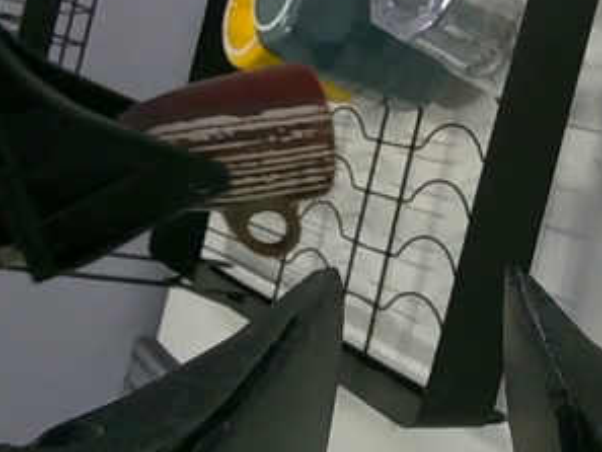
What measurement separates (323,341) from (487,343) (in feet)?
0.959

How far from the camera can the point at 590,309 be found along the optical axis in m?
0.402

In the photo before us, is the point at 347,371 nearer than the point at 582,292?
No

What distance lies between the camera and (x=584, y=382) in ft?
0.283

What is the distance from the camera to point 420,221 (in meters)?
0.517

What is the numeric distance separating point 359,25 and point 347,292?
19.3 centimetres

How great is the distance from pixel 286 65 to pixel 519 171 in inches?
5.01

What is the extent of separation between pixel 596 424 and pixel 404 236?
0.454 meters

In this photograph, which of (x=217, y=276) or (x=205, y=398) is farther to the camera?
(x=217, y=276)

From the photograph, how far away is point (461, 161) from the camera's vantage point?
0.498 m

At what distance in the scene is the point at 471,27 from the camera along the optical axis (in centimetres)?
38.2

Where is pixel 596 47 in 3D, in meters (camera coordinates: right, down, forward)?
(0.165, -0.100, 0.422)

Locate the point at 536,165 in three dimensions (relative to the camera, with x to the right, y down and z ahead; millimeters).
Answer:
(121, -31, 398)

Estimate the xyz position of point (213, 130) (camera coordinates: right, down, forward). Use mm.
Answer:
(-36, -41, 353)

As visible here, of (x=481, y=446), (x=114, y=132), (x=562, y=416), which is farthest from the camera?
(x=481, y=446)

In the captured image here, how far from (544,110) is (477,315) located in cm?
11.0

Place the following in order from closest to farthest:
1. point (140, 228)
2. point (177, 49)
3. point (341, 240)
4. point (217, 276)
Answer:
point (140, 228) → point (341, 240) → point (217, 276) → point (177, 49)

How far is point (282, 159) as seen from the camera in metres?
0.361

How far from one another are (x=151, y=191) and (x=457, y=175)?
22.7 cm

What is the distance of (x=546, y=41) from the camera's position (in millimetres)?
385

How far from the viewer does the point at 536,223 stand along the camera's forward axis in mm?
407

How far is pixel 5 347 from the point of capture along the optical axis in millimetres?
840

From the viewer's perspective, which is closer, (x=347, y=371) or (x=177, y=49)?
(x=347, y=371)
